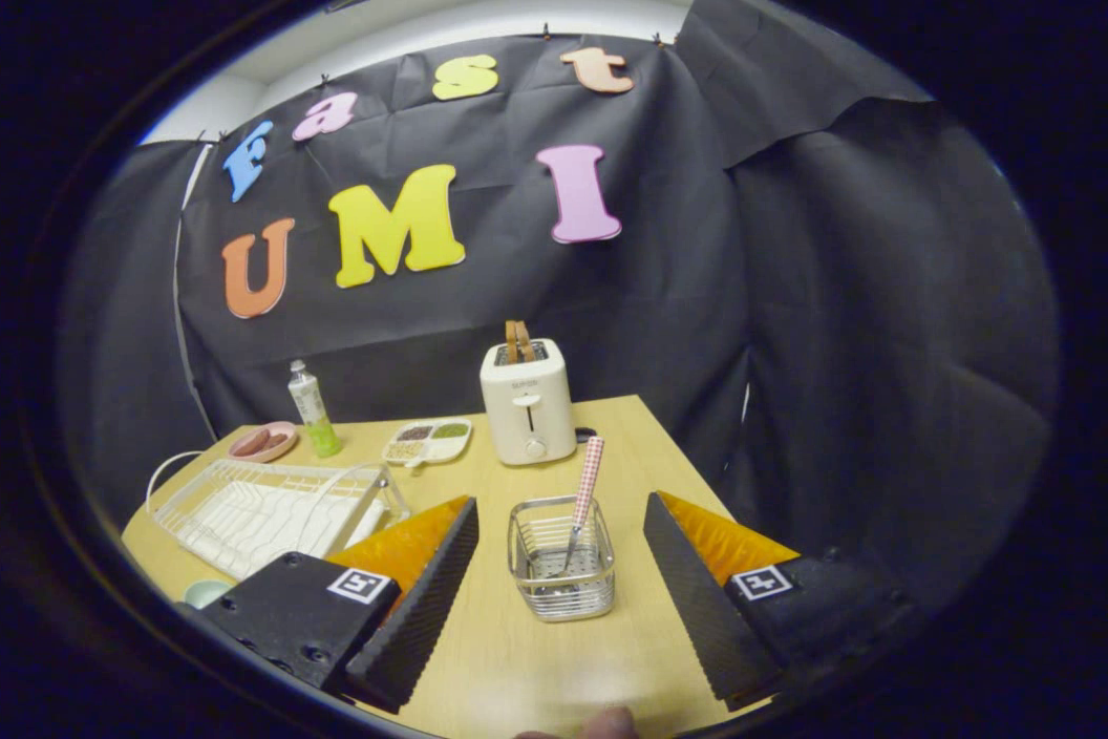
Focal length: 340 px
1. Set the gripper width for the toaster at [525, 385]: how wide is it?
11.9 centimetres
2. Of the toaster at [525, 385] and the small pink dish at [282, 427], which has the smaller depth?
the toaster
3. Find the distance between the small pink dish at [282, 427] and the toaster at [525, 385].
72.5 centimetres
